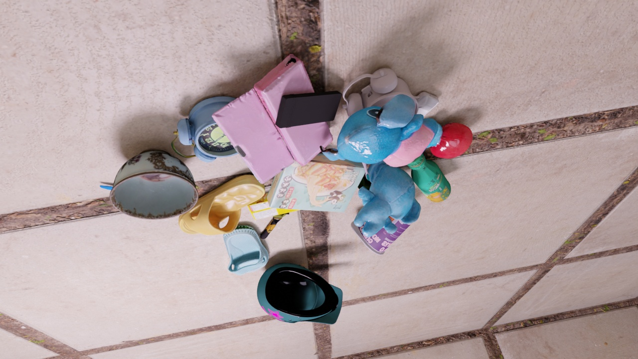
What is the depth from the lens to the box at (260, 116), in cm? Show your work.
Edges: (233, 147), (313, 89)
Actual size across the view ≈ 17.9 cm
Size in the image = √((313 − 233)² + (147 − 89)²) = 99 px
Focal length ≈ 460 px
Depth = focal length × actual size / size in the image = 460 × 17.9 / 99 = 83.2 cm
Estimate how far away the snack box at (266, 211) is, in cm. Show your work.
Edges: (254, 218), (296, 209)
Actual size across the view ≈ 10.7 cm
Size in the image = √((296 − 254)² + (218 − 209)²) = 43 px
Depth = focal length × actual size / size in the image = 460 × 10.7 / 43 = 114.5 cm
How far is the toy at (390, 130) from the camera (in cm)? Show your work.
Edges: (329, 160), (414, 101)
Actual size across the view ≈ 18.9 cm
Size in the image = √((414 − 329)² + (160 − 101)²) = 103 px
Depth = focal length × actual size / size in the image = 460 × 18.9 / 103 = 84.4 cm
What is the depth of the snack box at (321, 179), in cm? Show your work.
Edges: (272, 180), (359, 185)
Actual size across the view ≈ 19.5 cm
Size in the image = √((359 − 272)² + (185 − 180)²) = 87 px
Depth = focal length × actual size / size in the image = 460 × 19.5 / 87 = 103.1 cm
